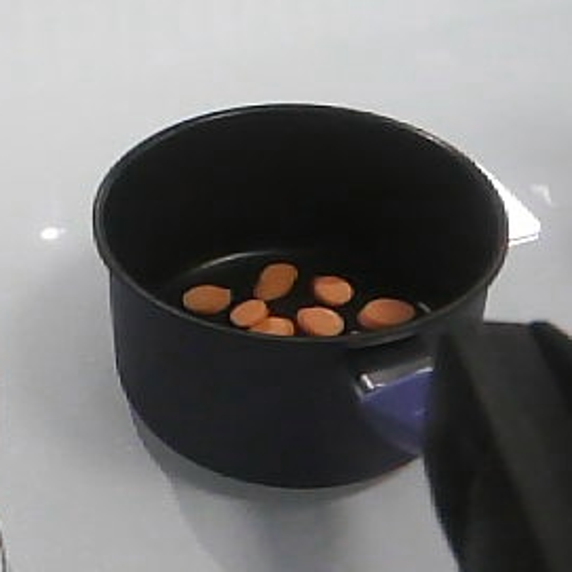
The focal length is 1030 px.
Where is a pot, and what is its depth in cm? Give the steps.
Position in the image: (355, 195)
Endpoints: (210, 466), (344, 109)
Apparent size = √((344 - 210)² + (466 - 109)²) = 381 px
Physical size ≈ 17.4 cm
Depth = focal length × physical size / apparent size = 1030 × 17.4 / 381 = 47.0 cm
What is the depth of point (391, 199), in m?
0.48
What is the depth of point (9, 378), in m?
0.46
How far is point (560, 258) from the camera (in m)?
0.52
